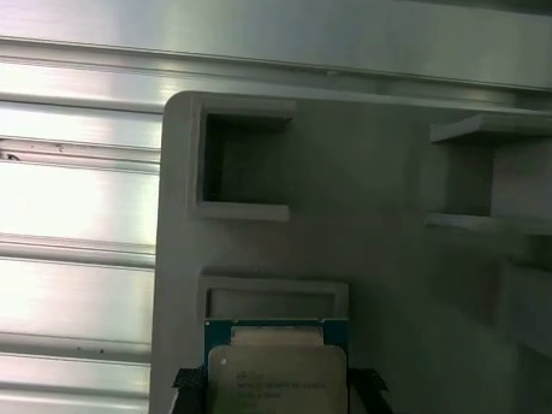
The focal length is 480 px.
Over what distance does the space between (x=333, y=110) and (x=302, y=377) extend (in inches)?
4.02

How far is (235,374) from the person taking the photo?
14.0cm

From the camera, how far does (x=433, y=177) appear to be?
194mm

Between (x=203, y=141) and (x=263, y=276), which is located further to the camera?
(x=263, y=276)

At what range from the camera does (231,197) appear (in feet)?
0.613

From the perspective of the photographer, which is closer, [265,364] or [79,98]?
[265,364]

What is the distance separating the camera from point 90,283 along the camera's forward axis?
0.190 metres

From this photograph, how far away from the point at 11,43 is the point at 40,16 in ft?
0.053

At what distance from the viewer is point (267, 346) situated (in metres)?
0.144

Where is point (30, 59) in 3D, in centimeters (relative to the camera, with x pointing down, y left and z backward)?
(-6.0, 9.9, -18.6)

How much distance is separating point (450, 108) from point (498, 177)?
33 millimetres

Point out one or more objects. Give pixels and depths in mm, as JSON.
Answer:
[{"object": "tray", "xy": [380, 258], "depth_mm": 194}, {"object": "cpu", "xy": [274, 407], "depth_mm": 140}]

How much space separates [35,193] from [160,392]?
0.095 meters

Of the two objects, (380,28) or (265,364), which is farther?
(380,28)

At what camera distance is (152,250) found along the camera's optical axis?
0.191 meters

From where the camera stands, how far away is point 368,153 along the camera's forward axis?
0.191 m

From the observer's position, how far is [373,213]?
193 mm

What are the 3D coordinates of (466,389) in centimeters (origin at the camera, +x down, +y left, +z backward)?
(7.5, -7.8, -20.0)
